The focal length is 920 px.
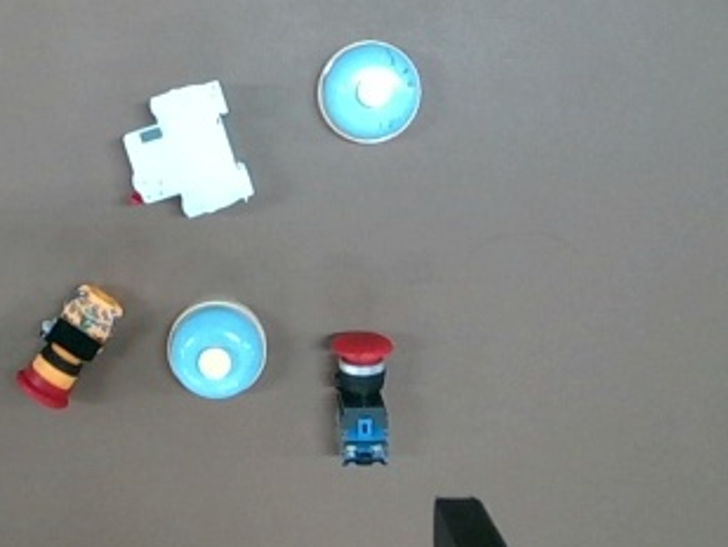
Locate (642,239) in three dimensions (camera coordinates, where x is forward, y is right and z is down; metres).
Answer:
(0.620, 0.176, -0.024)

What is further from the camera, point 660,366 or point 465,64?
point 660,366

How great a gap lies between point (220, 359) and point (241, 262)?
67 mm

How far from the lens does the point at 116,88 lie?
1.843 ft

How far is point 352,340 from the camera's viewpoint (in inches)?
23.28

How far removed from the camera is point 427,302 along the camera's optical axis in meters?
0.611

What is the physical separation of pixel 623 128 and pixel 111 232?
33.5 cm

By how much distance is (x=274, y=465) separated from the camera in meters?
0.618

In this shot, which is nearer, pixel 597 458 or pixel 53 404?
pixel 53 404

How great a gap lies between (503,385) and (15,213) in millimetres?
338

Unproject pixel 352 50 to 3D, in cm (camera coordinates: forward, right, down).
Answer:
(56.1, -0.8, -13.8)

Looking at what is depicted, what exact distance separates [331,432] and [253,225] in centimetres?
14.7

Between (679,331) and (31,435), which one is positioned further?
(679,331)

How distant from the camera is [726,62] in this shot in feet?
1.987

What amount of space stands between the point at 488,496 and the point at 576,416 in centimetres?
7.8

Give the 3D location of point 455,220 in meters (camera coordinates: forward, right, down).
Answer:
(0.604, 0.057, -0.035)

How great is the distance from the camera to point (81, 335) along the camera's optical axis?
558mm

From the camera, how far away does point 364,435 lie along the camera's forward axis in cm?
58.6

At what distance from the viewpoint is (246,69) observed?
1.870 feet

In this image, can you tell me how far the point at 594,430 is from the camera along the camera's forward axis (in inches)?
25.16

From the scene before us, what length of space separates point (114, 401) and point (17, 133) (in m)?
0.188

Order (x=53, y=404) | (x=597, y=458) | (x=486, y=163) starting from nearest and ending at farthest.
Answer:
(x=53, y=404)
(x=486, y=163)
(x=597, y=458)

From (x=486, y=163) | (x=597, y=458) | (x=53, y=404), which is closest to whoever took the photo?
(x=53, y=404)
